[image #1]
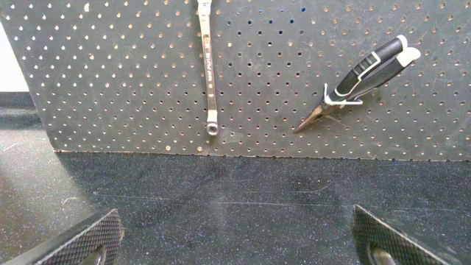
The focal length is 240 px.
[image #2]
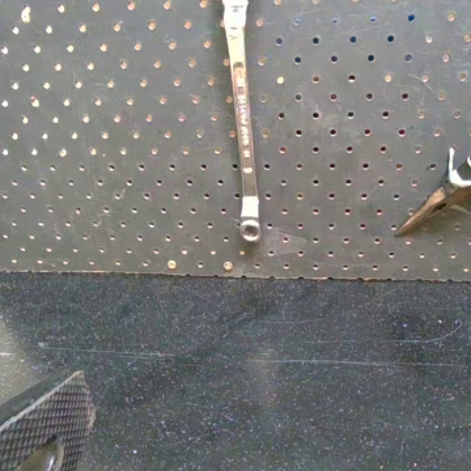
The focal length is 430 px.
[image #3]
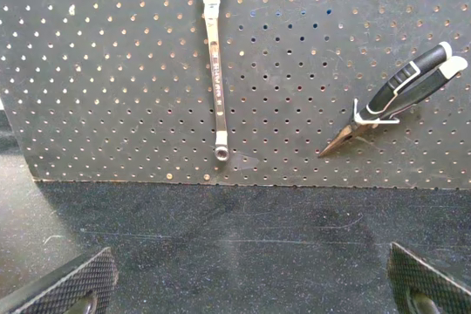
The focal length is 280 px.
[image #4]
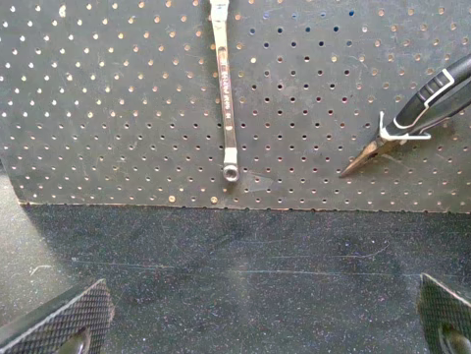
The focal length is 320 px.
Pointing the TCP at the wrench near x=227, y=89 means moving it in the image up.
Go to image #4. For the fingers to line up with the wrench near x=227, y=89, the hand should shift 4.6 centimetres to the left.
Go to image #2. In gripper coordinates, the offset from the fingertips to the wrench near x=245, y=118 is 4.6 centimetres to the left, 1.1 centimetres up and 25.3 centimetres forward.
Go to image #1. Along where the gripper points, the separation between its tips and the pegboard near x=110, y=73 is 26.4 centimetres.
